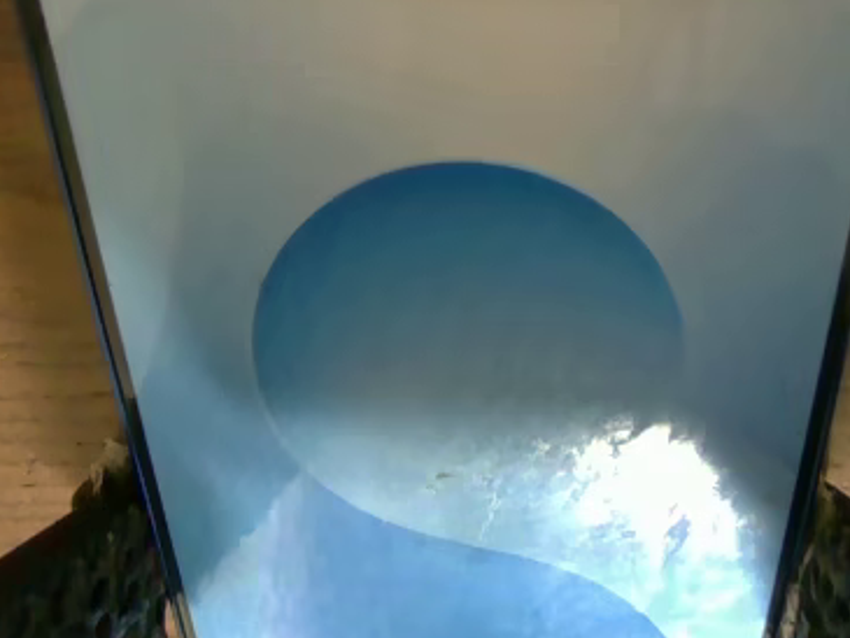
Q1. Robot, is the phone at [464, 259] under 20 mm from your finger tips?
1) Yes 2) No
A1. 2

